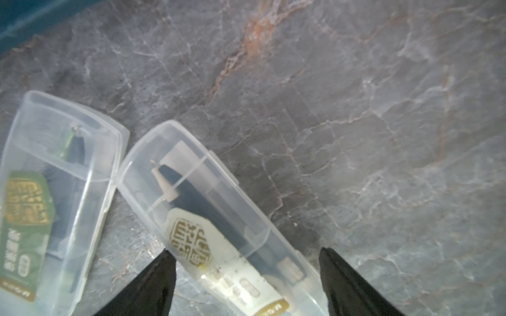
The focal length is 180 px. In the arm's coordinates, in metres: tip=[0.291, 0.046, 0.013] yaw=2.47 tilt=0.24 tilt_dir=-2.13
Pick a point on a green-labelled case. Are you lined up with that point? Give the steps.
Green-labelled case: at (41, 213)
Where the gripper would land: (249, 247)
Gap right in the image ≈ -0.097 m
Gap up in the image ≈ 0.027 m
Image right, in the arm's axes = (cos(yaw), sin(yaw)) = (cos(2.47), sin(2.47)) = (-0.783, 0.622)
Image up, in the arm's axes = (-sin(yaw), cos(yaw)) = (-0.622, -0.783)
Move = gap right × image right + gap up × image up = -0.097 × (-0.783, 0.622) + 0.027 × (-0.622, -0.783) = (0.059, -0.081) m
Target = tip + move = (0.291, 0.046) + (0.059, -0.081) = (0.350, -0.035) m
Length of the move = √(0.059² + (-0.081)²) = 0.100 m
Lined up (within 0.02 m)? 0.100 ≥ 0.02, so no
